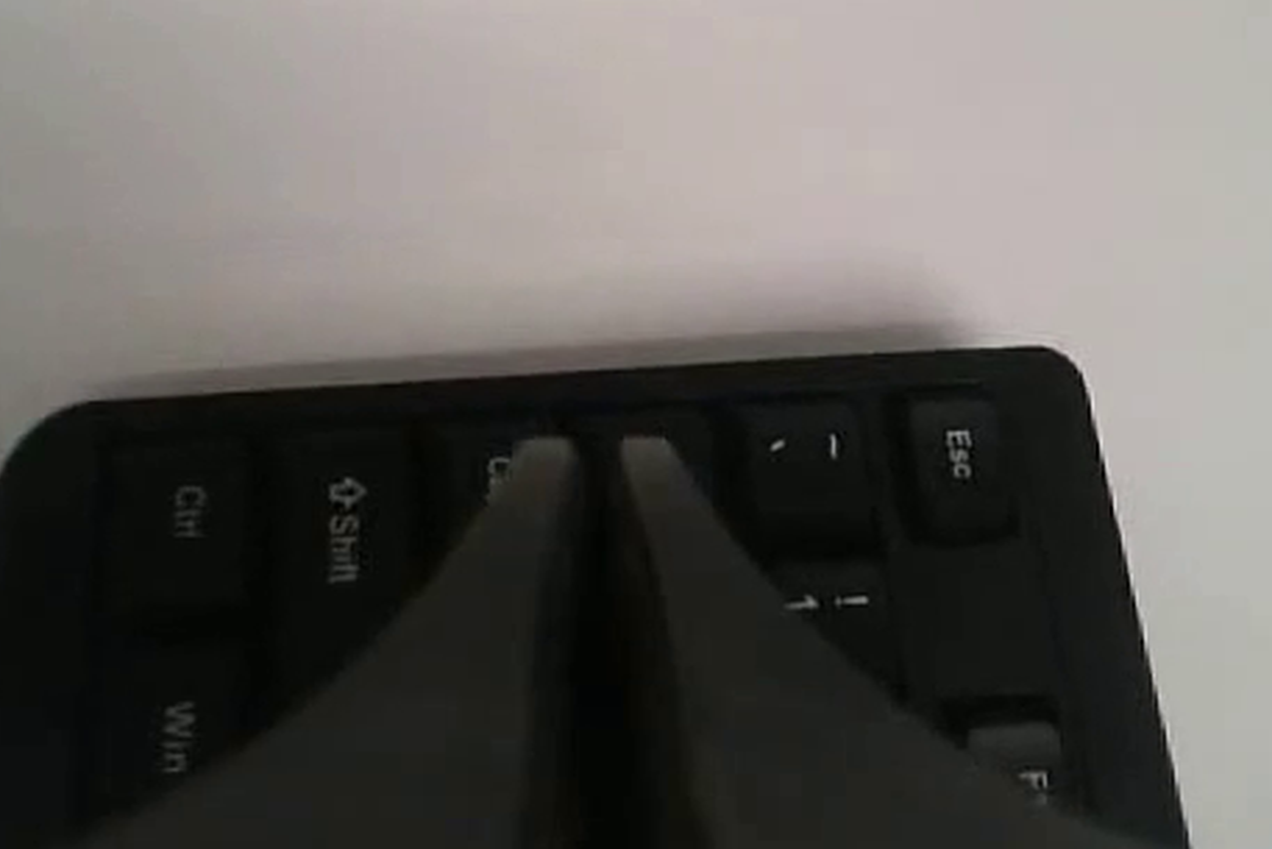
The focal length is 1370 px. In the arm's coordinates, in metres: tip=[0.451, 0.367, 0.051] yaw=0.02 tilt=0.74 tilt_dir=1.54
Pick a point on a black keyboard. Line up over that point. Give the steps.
Black keyboard: pixel (199, 555)
Going straight down, the gripper lands at: (553, 667)
Offset right in the image ≈ -0.043 m
Offset up in the image ≈ 0.011 m
Image right, in the arm's axes = (cos(yaw), sin(yaw)) = (cos(0.02), sin(0.02)) = (1.000, 0.020)
Image up, in the arm's axes = (-sin(yaw), cos(yaw)) = (-0.020, 1.000)
Move = offset right × image right + offset up × image up = -0.043 × (1.000, 0.020) + 0.011 × (-0.020, 1.000) = (-0.043, 0.010) m
Goal = tip + move = (0.451, 0.367) + (-0.043, 0.010) = (0.408, 0.377) m
Distance to move = √((-0.043)² + 0.010²) = 0.044 m
Lined up before the move (within 0.02 m)? 0.044 ≥ 0.02, so no
